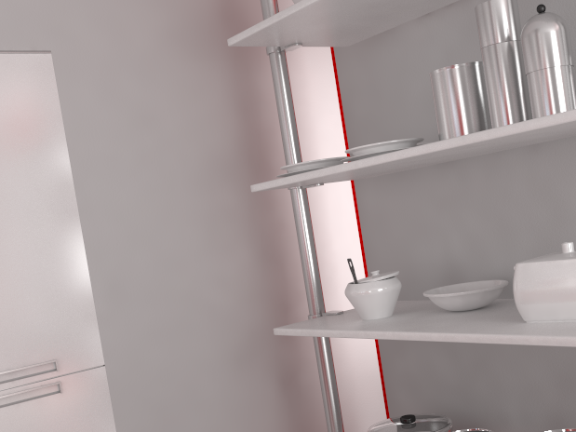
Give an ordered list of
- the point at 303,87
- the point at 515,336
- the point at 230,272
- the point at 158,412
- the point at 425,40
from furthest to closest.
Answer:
the point at 303,87
the point at 230,272
the point at 158,412
the point at 425,40
the point at 515,336

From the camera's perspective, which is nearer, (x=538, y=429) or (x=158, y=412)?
(x=538, y=429)

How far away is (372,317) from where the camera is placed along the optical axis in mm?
2695

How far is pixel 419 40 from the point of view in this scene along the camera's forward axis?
2961 millimetres

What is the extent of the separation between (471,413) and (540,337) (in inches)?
43.9

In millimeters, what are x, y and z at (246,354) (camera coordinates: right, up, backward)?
(-175, -579, -3447)

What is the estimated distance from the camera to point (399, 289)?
2.70 meters

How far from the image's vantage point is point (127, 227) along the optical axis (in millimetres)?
3213

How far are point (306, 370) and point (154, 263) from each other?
0.85 meters

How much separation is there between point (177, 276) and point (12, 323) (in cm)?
65

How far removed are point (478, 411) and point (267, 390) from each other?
3.15ft

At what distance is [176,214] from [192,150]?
0.90 ft

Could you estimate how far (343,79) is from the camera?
3331 mm

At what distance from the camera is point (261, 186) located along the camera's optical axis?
2.85m

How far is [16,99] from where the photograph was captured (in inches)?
119

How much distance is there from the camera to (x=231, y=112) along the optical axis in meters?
3.52

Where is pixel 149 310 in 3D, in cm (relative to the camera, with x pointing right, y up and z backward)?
(-54, -37, -323)

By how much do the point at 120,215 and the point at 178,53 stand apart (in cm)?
71

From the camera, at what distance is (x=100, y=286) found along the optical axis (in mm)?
3131

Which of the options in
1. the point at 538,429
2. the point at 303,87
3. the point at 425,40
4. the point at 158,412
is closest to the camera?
the point at 538,429

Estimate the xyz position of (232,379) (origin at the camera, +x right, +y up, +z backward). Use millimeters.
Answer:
(-231, -675, -3399)

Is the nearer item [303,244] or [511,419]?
[511,419]

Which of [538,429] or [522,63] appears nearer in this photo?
[522,63]
